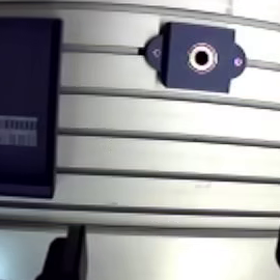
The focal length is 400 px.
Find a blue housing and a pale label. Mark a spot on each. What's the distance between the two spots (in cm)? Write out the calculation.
Blue housing: at (197, 57), depth ≈ 42.7 cm
Pale label: at (18, 129), depth ≈ 46.1 cm
Offset in the image plane ≈ 22.2 cm
Depth offset = 46.1 - 42.7 = 3.4 cm
Total distance = sqrt(offset in the image plane^2 + depth offset^2) = sqrt(22.2^2 + 3.4^2) = 22.5 cm
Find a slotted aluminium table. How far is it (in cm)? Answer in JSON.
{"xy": [195, 164], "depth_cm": 49.2}
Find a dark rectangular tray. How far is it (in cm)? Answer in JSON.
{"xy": [3, 70], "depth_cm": 43.3}
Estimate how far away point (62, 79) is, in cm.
44.6
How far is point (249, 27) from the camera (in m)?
0.425
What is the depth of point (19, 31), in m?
0.417
